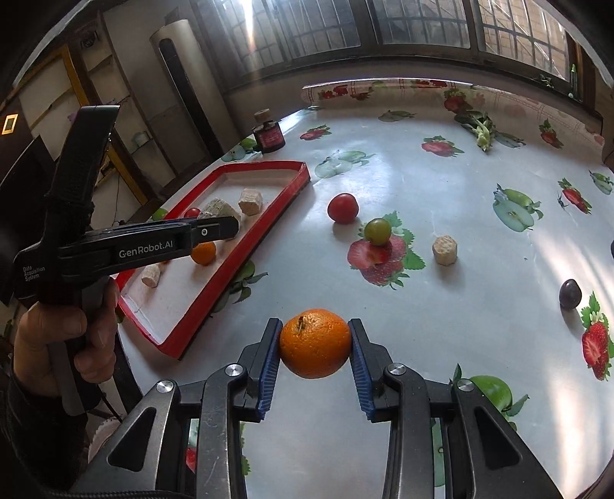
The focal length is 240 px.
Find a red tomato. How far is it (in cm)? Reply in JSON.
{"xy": [342, 207], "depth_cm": 24.1}
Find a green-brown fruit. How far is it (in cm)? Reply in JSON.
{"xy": [377, 230], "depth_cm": 21.5}
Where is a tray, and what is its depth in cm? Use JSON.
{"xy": [265, 218], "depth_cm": 26.3}
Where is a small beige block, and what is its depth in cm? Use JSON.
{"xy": [444, 249], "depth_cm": 18.4}
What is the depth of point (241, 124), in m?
1.880
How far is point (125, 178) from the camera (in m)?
1.454
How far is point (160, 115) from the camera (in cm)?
141.6
